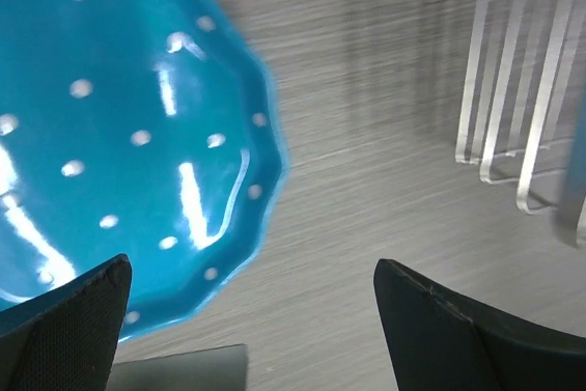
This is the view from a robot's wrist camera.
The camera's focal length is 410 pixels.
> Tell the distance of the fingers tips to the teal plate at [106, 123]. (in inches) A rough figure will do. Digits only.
4
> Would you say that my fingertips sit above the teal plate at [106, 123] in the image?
no
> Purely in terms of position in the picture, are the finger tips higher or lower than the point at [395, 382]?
higher
